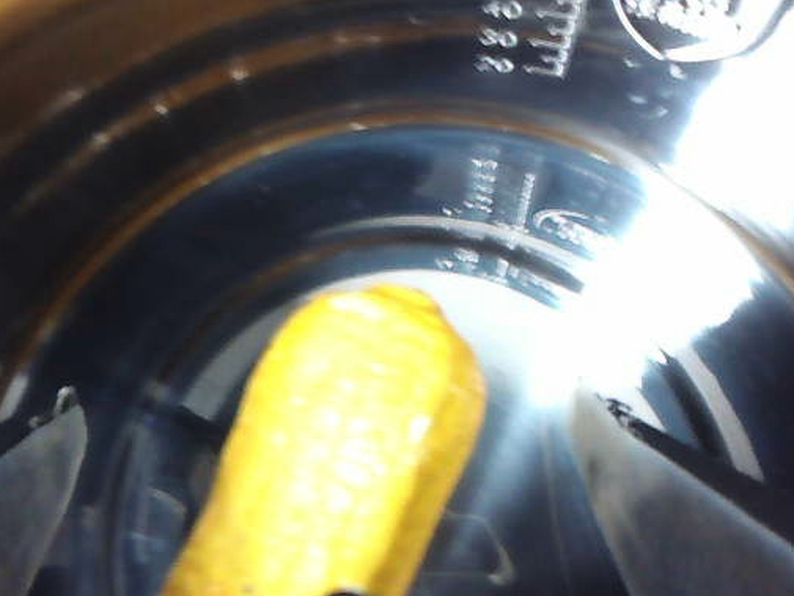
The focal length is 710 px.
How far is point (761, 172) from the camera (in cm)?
12.8
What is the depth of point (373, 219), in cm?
18.3
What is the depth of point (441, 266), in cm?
19.3
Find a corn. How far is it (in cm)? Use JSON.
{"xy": [335, 478], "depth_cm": 11.2}
